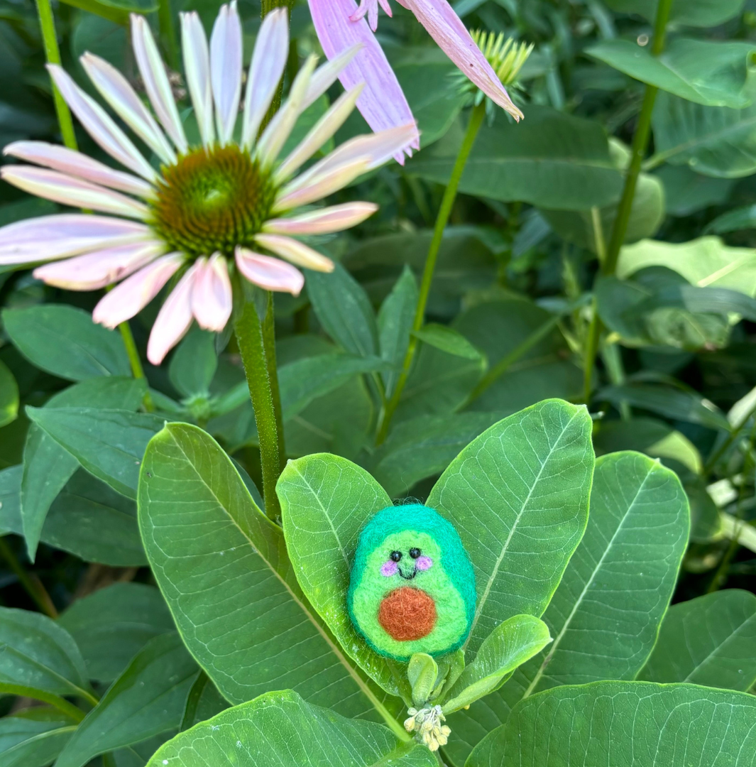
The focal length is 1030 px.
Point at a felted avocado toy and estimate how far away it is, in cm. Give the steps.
Position in the image: (412, 584)
Edge pixels: (402, 506), (418, 652)
Size in the image = √((418 - 402)² + (652 - 506)²) = 147 px
Real size ≈ 4.1 cm
Distance = focal length · real size / size in the image = 1030 · 4.1 / 147 = 28.7 cm
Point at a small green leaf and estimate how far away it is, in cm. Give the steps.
Position in the image: (101, 439)
Edge pixels: (26, 409), (141, 457)
Size in the image = √((141 - 26)² + (457 - 409)²) = 125 px
Real size ≈ 4.2 cm
Distance = focal length · real size / size in the image = 1030 · 4.2 / 125 = 34.6 cm
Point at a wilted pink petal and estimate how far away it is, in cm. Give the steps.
Position in the image: (98, 266)
Edge pixels: (37, 278), (164, 249)
Size in the image = √((164 - 37)² + (278 - 249)²) = 130 px
Real size ≈ 3.1 cm
Distance = focal length · real size / size in the image = 1030 · 3.1 / 130 = 24.6 cm
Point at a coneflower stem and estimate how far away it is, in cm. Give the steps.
Position in the image: (431, 258)
Edge pixels: (380, 442), (484, 99)
Size in the image = √((484 - 380)² + (442 - 99)²) = 358 px
Real size ≈ 14.2 cm
Distance = focal length · real size / size in the image = 1030 · 14.2 / 358 = 40.9 cm
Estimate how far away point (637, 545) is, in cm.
35.3
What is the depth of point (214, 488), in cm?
30.4
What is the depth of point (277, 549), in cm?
31.6
